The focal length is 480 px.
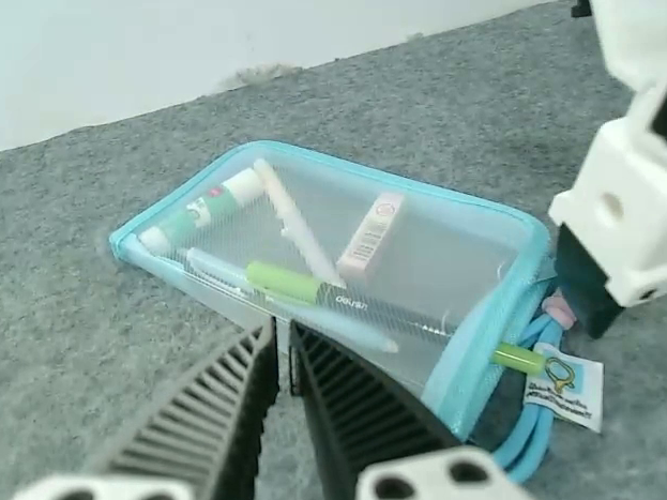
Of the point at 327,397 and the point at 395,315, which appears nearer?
the point at 327,397

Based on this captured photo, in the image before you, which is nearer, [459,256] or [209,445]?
[209,445]

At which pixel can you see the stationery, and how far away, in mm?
[311, 284], 264 mm

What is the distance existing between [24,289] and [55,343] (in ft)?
0.190

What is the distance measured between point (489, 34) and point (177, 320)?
1.207 ft

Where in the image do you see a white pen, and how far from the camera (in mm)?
(293, 221), 301 mm

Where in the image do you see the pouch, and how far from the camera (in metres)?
[459, 260], 0.263 metres

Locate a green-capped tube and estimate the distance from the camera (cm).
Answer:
[208,211], 31.3 cm

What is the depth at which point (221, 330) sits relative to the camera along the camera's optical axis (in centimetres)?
25.5

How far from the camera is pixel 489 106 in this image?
36.2 centimetres

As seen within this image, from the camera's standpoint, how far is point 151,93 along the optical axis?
1.398 ft

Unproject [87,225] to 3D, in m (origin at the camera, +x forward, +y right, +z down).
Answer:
(0.335, -0.171, -0.017)

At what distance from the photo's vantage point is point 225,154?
354 millimetres

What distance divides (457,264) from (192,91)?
301 mm

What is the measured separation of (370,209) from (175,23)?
24.2 centimetres

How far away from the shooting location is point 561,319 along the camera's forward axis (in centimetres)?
22.3

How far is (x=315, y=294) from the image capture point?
0.848ft

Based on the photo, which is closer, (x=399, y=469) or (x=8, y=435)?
(x=399, y=469)

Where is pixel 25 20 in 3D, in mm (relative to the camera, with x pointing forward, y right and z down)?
(363, -234, -174)

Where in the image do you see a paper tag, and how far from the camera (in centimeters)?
[561,382], 20.7 centimeters

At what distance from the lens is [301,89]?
423mm

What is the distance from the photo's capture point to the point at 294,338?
0.123 metres
